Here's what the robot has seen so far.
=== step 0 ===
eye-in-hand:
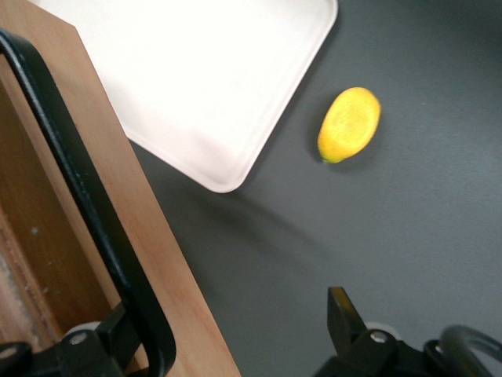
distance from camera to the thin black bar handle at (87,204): 10.7 centimeters
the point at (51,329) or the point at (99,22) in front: the point at (51,329)
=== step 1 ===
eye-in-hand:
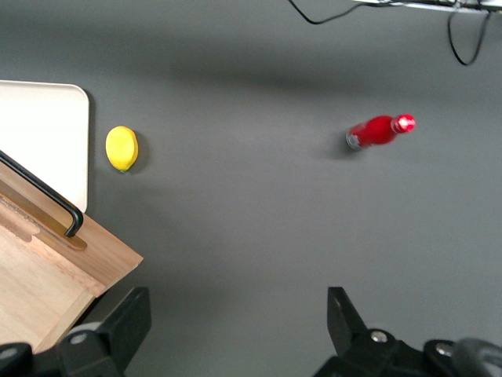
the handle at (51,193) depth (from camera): 34.4 centimeters
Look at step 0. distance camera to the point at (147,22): 38.2 centimeters
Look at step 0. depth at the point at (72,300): 13.2 centimeters
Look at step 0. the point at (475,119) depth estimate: 32.7 centimeters
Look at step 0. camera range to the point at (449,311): 35.7 centimeters
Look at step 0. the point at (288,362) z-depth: 40.5 centimeters
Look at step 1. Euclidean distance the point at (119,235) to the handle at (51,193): 29.2 centimeters
